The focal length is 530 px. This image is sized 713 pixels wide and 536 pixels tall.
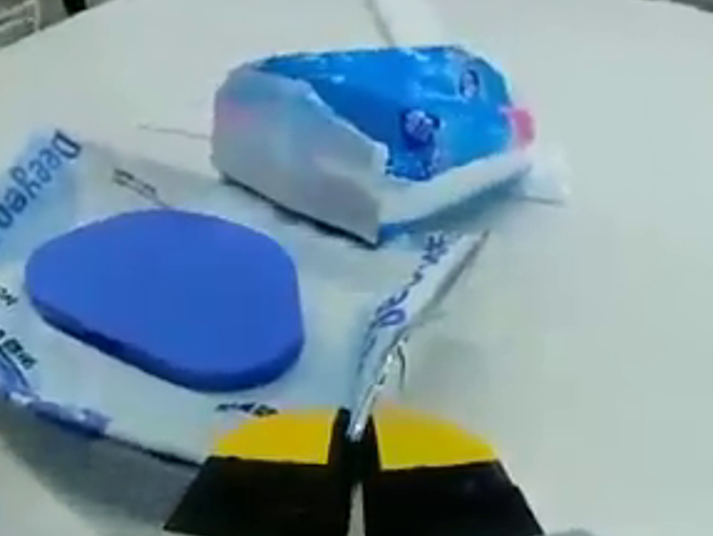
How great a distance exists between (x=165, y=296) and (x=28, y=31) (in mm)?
2319

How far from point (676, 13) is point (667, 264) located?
2.000 feet

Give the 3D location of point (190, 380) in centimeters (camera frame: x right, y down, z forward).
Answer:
(-5.0, 3.5, 15.2)

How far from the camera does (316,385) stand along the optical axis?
0.15 metres

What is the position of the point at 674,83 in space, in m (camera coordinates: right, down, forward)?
(0.298, -0.159, 0.403)

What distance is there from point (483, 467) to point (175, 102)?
1.285 ft

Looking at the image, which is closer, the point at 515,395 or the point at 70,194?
the point at 515,395

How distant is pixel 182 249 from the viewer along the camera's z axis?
19.3 cm

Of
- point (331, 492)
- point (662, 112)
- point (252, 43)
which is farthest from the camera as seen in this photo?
point (252, 43)

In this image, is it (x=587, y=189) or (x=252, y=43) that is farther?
(x=252, y=43)

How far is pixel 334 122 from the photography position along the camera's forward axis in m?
0.21

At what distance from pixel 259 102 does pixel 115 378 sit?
13.3 cm

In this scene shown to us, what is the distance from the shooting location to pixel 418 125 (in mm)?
214

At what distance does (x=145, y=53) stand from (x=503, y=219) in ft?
1.46

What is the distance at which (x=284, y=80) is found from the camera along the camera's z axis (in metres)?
0.21

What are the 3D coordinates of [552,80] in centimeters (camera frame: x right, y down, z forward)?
(16.8, -15.3, 40.3)

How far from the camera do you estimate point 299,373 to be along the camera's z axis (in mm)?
158

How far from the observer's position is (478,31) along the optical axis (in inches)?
20.19

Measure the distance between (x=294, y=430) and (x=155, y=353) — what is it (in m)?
0.07

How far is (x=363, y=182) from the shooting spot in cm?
20.3

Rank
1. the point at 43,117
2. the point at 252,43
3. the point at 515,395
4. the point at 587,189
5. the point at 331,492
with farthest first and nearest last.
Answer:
the point at 252,43 > the point at 43,117 > the point at 587,189 > the point at 515,395 > the point at 331,492

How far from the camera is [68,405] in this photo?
142 mm

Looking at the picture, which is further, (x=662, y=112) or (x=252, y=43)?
(x=252, y=43)
